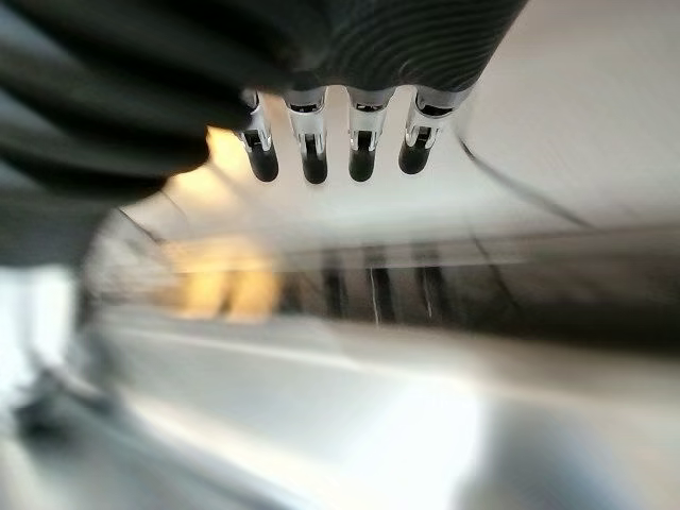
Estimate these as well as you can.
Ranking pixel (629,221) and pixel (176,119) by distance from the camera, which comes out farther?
pixel (629,221)
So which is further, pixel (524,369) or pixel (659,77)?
pixel (524,369)
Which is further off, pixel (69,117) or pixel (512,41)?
pixel (512,41)
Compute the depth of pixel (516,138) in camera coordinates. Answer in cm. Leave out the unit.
26.9
